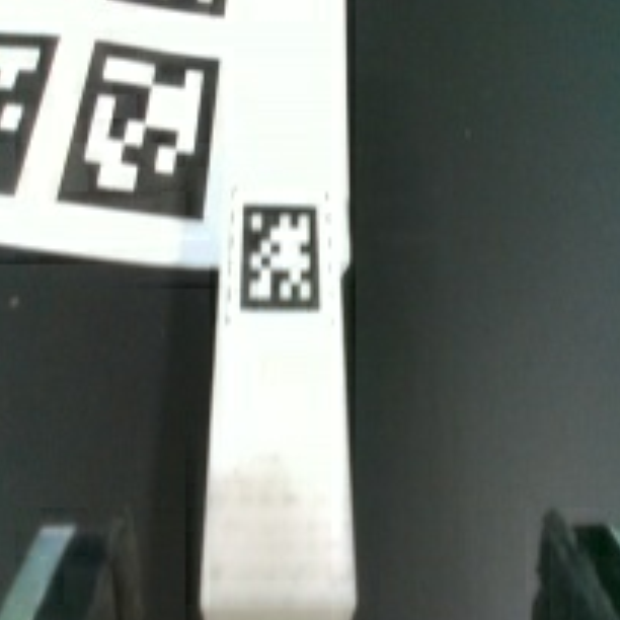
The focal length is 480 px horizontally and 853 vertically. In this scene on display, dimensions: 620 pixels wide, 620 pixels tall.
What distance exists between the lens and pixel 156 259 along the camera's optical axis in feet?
0.512

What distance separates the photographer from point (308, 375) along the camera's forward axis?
113 mm

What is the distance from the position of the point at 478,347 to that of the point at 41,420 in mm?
131

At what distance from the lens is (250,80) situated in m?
0.146

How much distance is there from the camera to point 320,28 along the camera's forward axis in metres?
0.156

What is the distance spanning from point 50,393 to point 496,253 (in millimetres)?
145

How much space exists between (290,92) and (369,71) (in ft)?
0.200

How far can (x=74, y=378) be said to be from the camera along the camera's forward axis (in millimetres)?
141

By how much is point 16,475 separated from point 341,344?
90 mm

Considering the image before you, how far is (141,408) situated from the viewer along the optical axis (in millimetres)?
139

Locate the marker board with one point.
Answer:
(89,110)

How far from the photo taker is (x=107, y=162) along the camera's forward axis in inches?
6.63

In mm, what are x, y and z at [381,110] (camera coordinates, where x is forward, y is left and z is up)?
(188, -28, 44)

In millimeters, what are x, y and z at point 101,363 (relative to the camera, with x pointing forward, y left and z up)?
(143, 62, -9)

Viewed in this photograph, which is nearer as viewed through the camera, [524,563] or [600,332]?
[524,563]

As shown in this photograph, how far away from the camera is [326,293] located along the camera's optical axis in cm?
12.1

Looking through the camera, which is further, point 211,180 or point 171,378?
point 211,180
